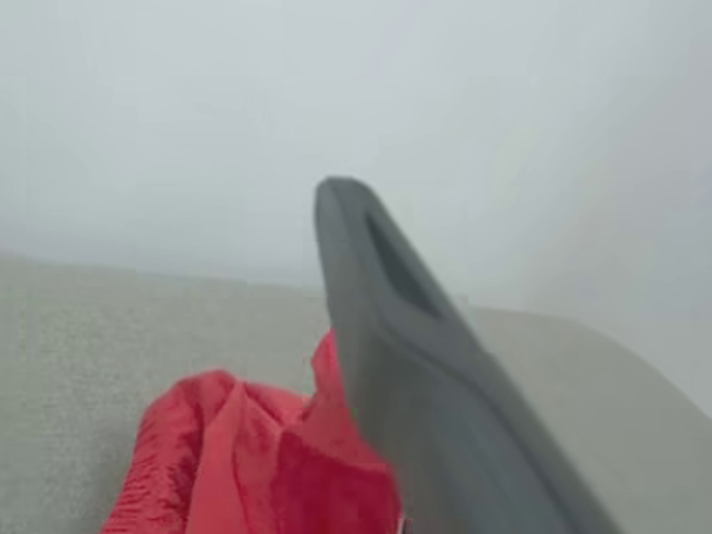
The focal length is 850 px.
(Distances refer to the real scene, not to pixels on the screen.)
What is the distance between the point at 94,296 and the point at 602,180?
566 mm

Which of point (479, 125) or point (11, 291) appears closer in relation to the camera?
point (11, 291)

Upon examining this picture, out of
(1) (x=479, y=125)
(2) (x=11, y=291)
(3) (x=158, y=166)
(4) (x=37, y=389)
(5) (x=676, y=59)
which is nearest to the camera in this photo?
(4) (x=37, y=389)

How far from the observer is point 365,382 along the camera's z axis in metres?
0.094

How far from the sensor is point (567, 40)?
72.5 centimetres

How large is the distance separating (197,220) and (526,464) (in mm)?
579

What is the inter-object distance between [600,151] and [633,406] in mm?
273

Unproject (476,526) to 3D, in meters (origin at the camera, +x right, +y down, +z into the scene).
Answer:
(0.009, 0.021, 0.075)

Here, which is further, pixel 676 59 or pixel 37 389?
pixel 676 59

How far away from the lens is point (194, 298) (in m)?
0.477

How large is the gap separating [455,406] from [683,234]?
0.945 m

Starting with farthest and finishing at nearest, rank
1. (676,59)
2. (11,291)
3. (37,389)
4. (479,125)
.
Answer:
(676,59)
(479,125)
(11,291)
(37,389)

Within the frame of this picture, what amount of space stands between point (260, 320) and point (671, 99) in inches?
20.35

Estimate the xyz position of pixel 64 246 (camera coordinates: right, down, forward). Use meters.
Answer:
(-0.210, -0.013, 0.587)

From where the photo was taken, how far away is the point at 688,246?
0.985 metres

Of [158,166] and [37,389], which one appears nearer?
[37,389]

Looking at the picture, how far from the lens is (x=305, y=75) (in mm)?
613

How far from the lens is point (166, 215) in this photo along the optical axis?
619 millimetres

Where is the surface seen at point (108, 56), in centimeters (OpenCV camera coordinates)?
(-15.9, -13.8, 52.2)

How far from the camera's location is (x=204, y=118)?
0.589 m

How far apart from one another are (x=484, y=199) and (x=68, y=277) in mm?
450

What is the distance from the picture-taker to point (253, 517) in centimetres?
27.3

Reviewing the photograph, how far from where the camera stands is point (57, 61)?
505 mm
